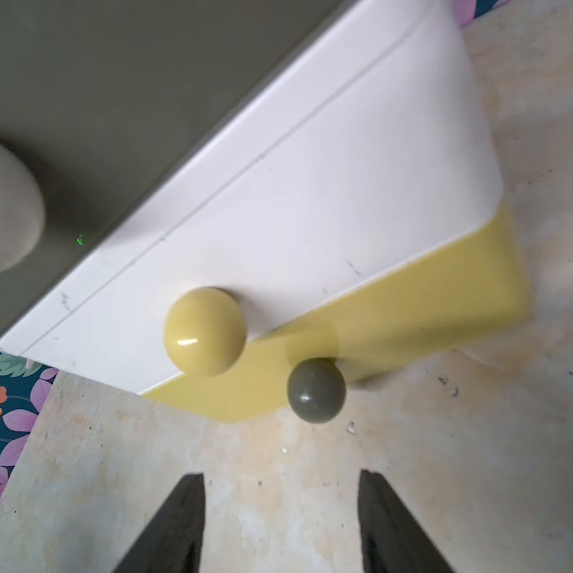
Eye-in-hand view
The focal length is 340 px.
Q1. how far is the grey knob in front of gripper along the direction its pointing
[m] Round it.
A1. 0.06 m.

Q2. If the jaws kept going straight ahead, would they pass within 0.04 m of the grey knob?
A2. Yes.

